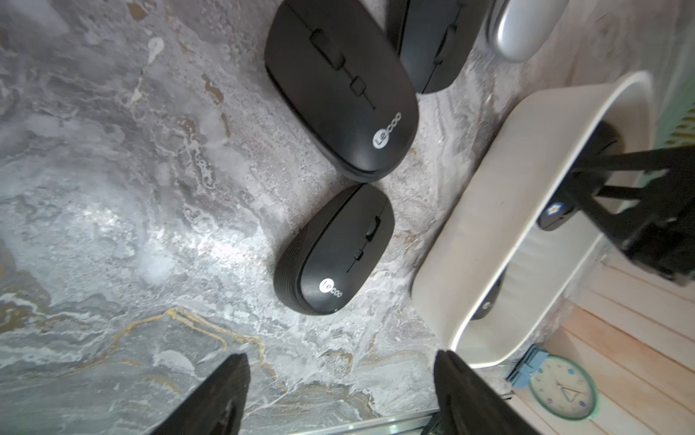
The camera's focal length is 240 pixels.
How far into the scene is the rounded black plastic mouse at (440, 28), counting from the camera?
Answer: 12.7 centimeters.
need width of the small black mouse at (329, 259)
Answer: 5.5 centimeters.
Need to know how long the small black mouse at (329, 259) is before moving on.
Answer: 9.2 centimeters.
